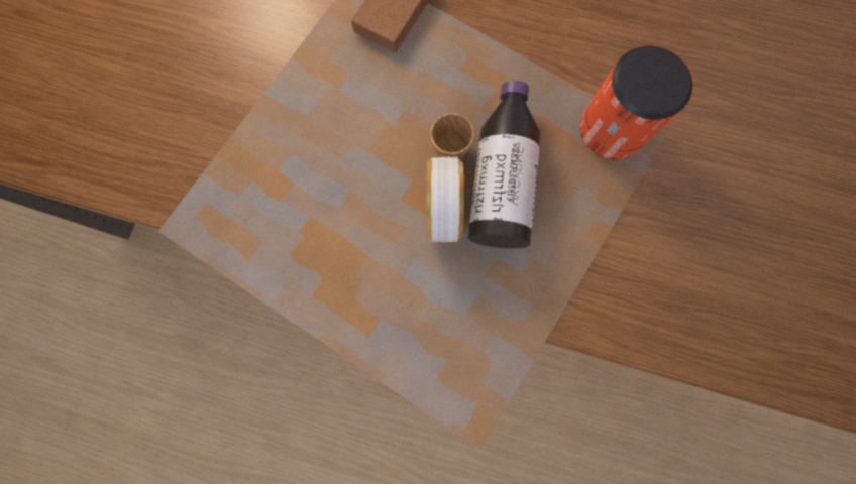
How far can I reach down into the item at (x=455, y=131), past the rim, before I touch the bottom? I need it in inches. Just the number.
1.6
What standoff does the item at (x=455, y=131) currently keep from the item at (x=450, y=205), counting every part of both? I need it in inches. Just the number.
0.2
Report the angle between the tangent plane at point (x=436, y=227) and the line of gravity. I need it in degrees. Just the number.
35
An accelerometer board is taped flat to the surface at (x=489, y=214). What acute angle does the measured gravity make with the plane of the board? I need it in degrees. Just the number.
61
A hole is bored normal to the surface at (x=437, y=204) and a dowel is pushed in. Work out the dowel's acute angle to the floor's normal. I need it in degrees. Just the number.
21
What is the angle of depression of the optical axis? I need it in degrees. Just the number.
79
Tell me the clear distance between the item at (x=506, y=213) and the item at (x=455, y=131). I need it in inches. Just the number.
0.3
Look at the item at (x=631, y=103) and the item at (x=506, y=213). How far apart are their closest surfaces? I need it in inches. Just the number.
2.1
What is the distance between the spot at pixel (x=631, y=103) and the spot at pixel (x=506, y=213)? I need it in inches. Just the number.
5.9
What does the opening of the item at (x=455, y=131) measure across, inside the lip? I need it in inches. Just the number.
1.7
